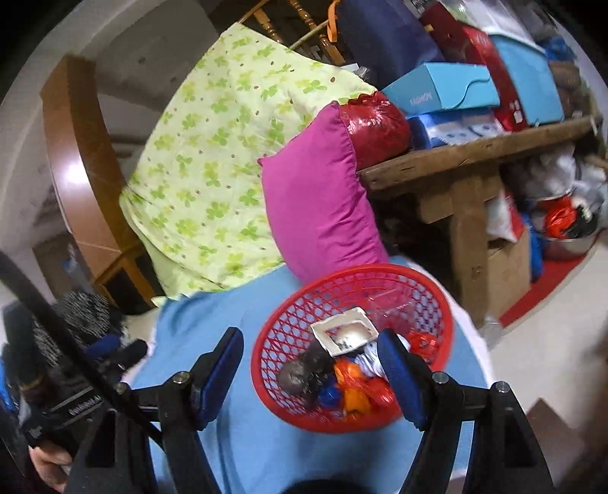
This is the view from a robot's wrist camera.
Could you estimate how far the wooden bench @ (467,160) is from the camera? I need it in mm.
=> 356 millimetres
Point to a white tray, then give the depth in mm.
=> (344,331), 243 millimetres
Is it the orange wrapper @ (353,384) or the spot at (270,99) that's farther from the camera?
=> The spot at (270,99)
